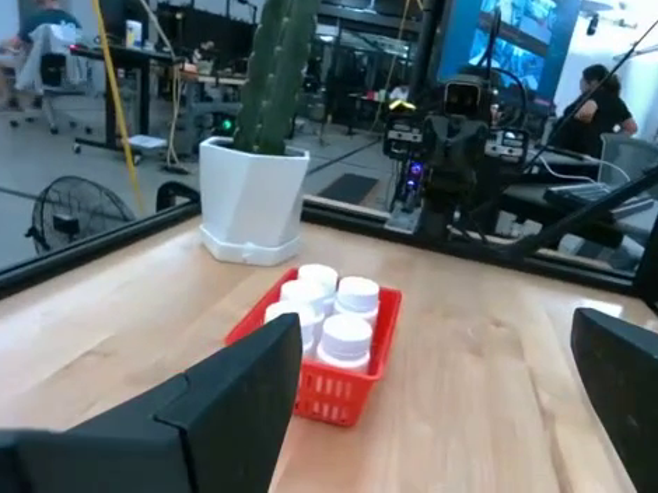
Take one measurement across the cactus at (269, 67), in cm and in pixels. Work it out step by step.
Physical size ~ 6.4 cm
Opposite edges: (249, 63), (303, 75)
Size in the image = sqrt((303 - 249)**2 + (75 - 63)**2) = 55 px
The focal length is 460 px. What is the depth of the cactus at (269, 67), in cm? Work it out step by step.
Distance from the camera = focal length * physical size / size in the image = 460 * 6.4 / 55 = 53.5 cm
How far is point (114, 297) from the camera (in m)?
0.440
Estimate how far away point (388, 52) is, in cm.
509.4
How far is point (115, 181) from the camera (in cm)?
336.9
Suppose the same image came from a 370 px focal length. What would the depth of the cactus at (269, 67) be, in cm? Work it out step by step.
Distance from the camera = focal length * physical size / size in the image = 370 * 6.4 / 55 = 43.1 cm
